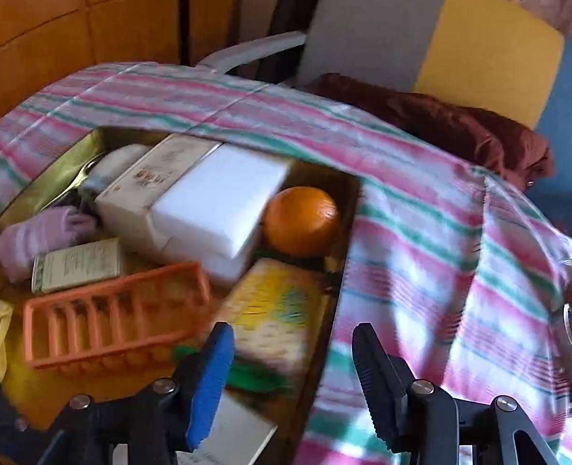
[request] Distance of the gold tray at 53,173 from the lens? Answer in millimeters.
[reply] ~209 millimeters
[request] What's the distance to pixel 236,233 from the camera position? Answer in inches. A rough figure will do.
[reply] ~7 inches
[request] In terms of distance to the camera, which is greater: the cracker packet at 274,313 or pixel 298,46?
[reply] pixel 298,46
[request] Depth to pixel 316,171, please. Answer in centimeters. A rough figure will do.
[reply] ~22 centimeters
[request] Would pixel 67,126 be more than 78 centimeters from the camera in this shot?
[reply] no
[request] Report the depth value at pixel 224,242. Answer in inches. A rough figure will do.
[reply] ~7 inches
